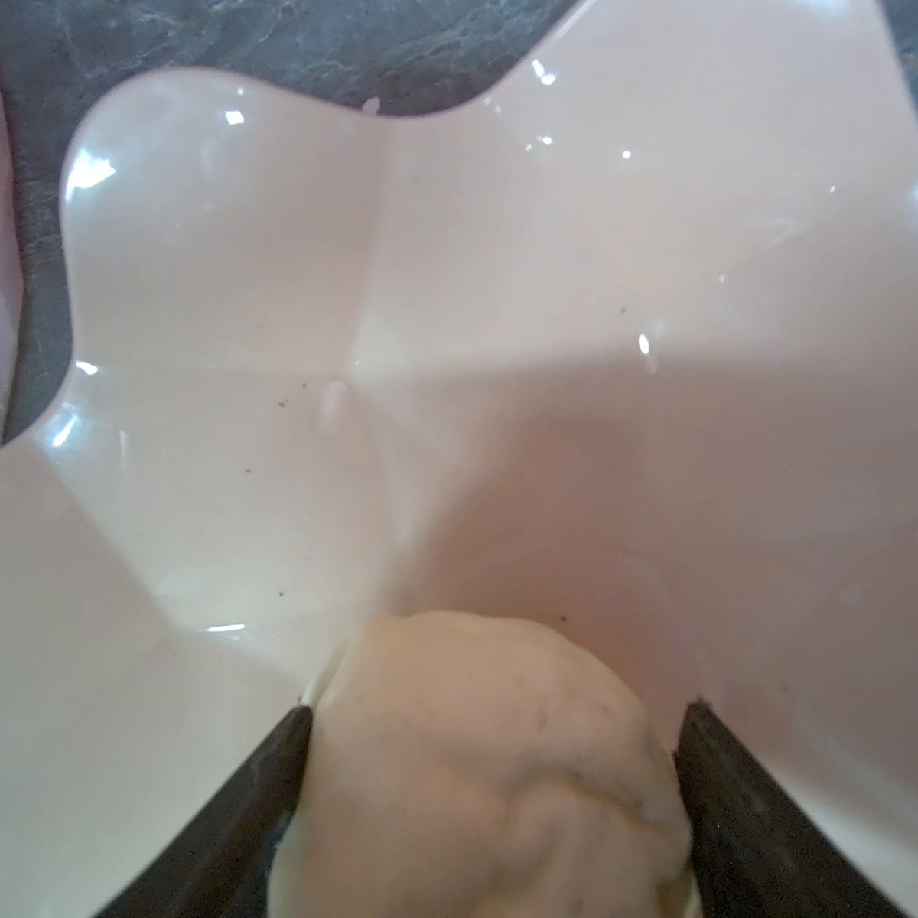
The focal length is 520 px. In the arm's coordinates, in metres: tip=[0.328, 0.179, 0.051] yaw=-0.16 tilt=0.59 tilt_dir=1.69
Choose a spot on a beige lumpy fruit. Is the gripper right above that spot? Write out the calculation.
Beige lumpy fruit: pixel (481, 786)
Spot straight below the gripper: (485, 741)
Offset right in the picture ~ 0.003 m
Offset up in the picture ~ 0.005 m (as if seen from straight overhead; perspective puts the point's pixel below the landing spot)
Picture right, in the arm's axes = (cos(yaw), sin(yaw)) = (cos(-0.16), sin(-0.16)) = (0.987, -0.159)
Picture up, in the arm's axes = (-sin(yaw), cos(yaw)) = (0.159, 0.987)
Move = offset right * picture right + offset up * picture up = 0.003 * (0.987, -0.159) + 0.005 * (0.159, 0.987) = (0.004, 0.004) m
New position = tip + move = (0.328, 0.179) + (0.004, 0.004) = (0.332, 0.183) m
Distance to move = sqrt(0.004**2 + 0.004**2) = 0.006 m
Lined up (within 0.02 m)? 0.006 < 0.02, so yes
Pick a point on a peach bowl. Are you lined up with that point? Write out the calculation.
Peach bowl: pixel (242, 317)
Spot straight below the gripper: (485, 741)
Offset right in the picture ~ -0.045 m
Offset up in the picture ~ 0.074 m
Picture right, in the arm's axes = (cos(yaw), sin(yaw)) = (cos(-0.16), sin(-0.16)) = (0.987, -0.159)
Picture up, in the arm's axes = (-sin(yaw), cos(yaw)) = (0.159, 0.987)
Move = offset right * picture right + offset up * picture up = -0.045 * (0.987, -0.159) + 0.074 * (0.159, 0.987) = (-0.033, 0.080) m
New position = tip + move = (0.328, 0.179) + (-0.033, 0.080) = (0.295, 0.259) m
Distance to move = sqrt((-0.033)**2 + 0.080**2) = 0.087 m
Lined up (within 0.02 m)? 0.087 >= 0.02, so no
